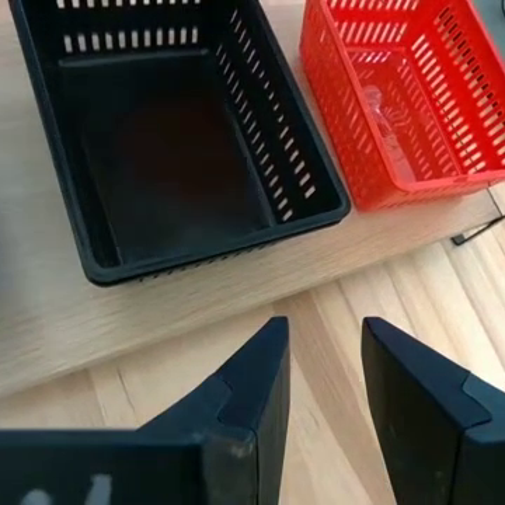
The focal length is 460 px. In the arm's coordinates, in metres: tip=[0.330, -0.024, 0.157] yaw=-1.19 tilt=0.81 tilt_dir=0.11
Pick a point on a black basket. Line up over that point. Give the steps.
Black basket: at (166, 140)
Going straight down, the gripper lands at: (238, 393)
Error right in the picture ≈ -0.050 m
Error up in the picture ≈ 0.133 m
Picture right, in the arm's axes = (cos(yaw), sin(yaw)) = (cos(-1.19), sin(-1.19)) = (0.372, -0.928)
Picture up, in the arm's axes = (-sin(yaw), cos(yaw)) = (0.928, 0.372)
Move = error right · picture right + error up · picture up = -0.050 · (0.372, -0.928) + 0.133 · (0.928, 0.372) = (0.105, 0.096) m
Goal = tip + move = (0.330, -0.024) + (0.105, 0.096) = (0.435, 0.072) m
Distance to move = √(0.105² + 0.096²) = 0.142 m
Lined up already (within 0.02 m)? 0.142 ≥ 0.02, so no
